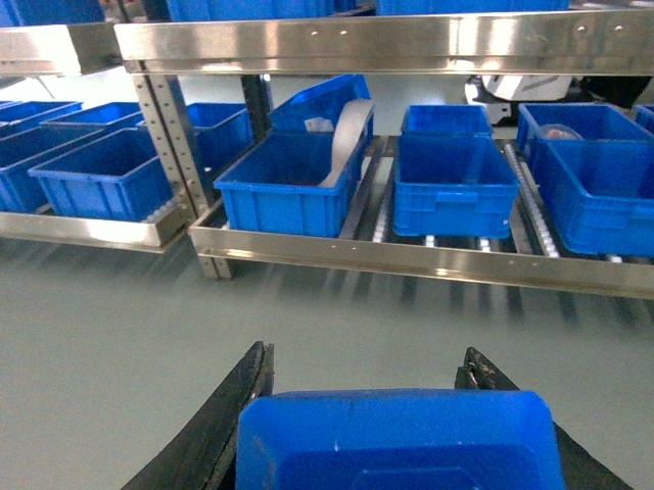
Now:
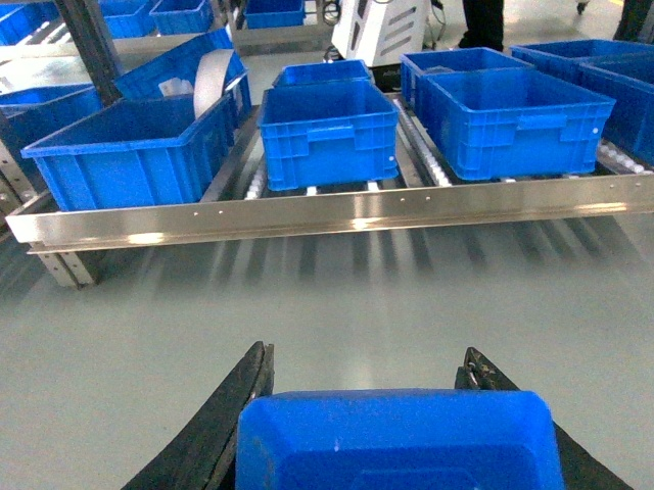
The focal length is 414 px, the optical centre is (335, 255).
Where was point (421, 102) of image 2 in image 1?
[536, 160]
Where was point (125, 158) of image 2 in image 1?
[288, 198]
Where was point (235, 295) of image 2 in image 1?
[344, 309]
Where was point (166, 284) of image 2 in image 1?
[286, 288]
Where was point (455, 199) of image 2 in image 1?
[559, 269]
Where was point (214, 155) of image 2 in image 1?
[349, 192]
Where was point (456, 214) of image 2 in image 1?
[558, 281]
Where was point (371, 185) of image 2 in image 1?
[483, 243]
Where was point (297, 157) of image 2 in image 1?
[424, 211]
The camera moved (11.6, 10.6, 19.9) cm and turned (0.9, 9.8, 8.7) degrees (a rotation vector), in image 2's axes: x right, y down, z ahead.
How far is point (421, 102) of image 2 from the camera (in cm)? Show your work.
In image 1: (536, 160)
Lens distortion: small
Corrected for the turn = (536, 160) rotated by (-0.9, -9.8, -8.7) degrees = (439, 150)
Shift in y = 150 - 102 = 48 px
Pixels from centre = 150 - 255 = -105 px
Depth = (focal length * move down - pixels from centre * move ahead) / shift = (414 * 10.6 - (-105) * 19.9) / 48 = (4388.4 - (-2089.5)) / 48 = 6477.9 / 48 = 135.0 cm
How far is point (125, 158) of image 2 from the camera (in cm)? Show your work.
In image 1: (288, 198)
Lens distortion: small
Corrected for the turn = (288, 198) rotated by (-0.9, -9.8, -8.7) degrees = (207, 216)
Shift in x = 207 - 125 = 82 px
Pixels from centre = 207 - 335 = -128 px
Depth = (focal length * move right - pixels from centre * move ahead) / shift = (414 * 11.6 - (-128) * 19.9) / 82 = (4802.4 - (-2547.2)) / 82 = 7349.6 / 82 = 89.6 cm
